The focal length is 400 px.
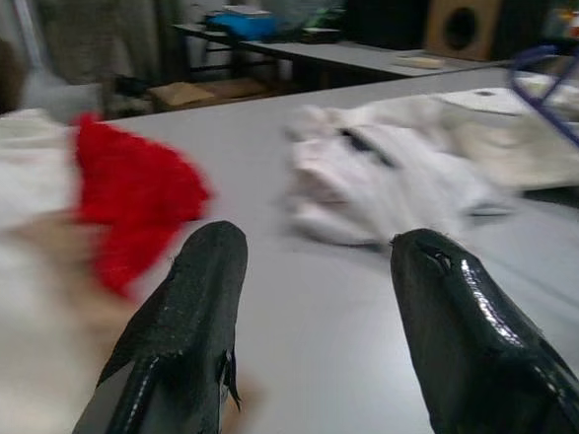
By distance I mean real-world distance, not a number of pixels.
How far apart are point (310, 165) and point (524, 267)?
0.174m

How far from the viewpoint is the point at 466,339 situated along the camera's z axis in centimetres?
6.4

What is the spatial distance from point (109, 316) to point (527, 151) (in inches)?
17.64

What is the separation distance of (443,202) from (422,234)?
23.2 cm

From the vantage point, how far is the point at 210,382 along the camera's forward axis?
0.224 ft

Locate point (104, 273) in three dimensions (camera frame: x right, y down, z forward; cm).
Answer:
(-9.4, 2.9, 20.3)

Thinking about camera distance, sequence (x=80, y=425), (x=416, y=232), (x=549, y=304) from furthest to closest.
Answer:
(x=549, y=304)
(x=416, y=232)
(x=80, y=425)

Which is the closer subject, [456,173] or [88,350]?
[88,350]

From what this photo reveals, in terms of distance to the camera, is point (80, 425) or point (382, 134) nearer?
point (80, 425)

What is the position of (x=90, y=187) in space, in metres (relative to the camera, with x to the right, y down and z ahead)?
(-0.133, -0.019, 0.269)

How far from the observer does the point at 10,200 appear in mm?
204

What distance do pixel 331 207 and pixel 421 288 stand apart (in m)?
0.231

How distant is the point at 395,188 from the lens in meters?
0.305

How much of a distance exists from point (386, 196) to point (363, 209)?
0.066 feet

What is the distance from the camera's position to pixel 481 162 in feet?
1.308

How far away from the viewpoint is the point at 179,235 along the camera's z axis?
30.3 cm

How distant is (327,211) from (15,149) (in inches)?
10.50

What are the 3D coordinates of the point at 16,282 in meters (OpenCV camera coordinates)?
(-0.101, 0.024, 0.147)

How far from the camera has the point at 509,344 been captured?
0.060m

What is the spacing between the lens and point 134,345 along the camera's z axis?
61 millimetres

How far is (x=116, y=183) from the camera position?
0.905 ft

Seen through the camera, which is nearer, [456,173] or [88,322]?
[88,322]

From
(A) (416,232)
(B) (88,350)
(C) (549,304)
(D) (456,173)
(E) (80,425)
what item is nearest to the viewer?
(E) (80,425)
